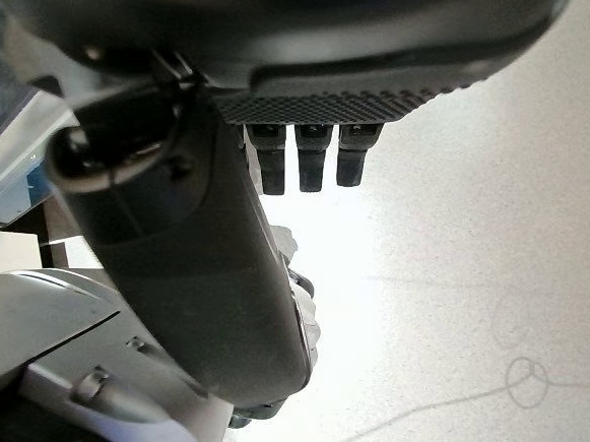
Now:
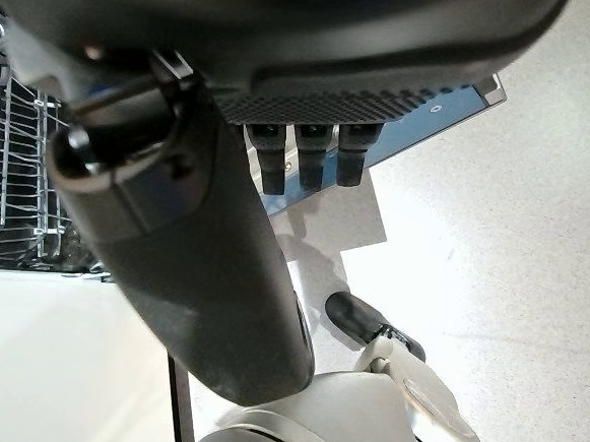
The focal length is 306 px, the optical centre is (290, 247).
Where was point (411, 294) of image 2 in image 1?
[302, 240]
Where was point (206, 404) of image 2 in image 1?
hidden
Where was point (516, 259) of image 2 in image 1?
[388, 207]
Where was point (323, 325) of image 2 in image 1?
hidden
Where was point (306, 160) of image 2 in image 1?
on the gripper
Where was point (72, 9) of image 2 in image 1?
on the gripper
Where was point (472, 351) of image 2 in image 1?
[351, 288]
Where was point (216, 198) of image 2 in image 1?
on the gripper
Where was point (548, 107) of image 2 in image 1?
hidden
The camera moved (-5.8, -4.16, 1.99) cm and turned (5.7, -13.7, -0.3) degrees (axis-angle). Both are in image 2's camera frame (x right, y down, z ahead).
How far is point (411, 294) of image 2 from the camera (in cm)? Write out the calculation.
Same point in image 1: (302, 240)
Lens distortion: small
Corrected for the turn = (302, 240) rotated by (-5.7, 13.7, 0.3) degrees = (378, 271)
Disparity in x = 378 - 411 = -33 px
Pixels from centre = 378 - 290 = 88 px
Depth = (focal length · move right - pixels from centre · move ahead) / disparity = (306 · (-5.8) - 88 · 1.99) / (-33) = (-1774.8 - 175.12) / (-33) = -1949.92 / (-33) = 59.1 cm
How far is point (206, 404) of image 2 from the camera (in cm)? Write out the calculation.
Same point in image 1: hidden, so can't triangulate
Depth by eye ≈ 69.0 cm
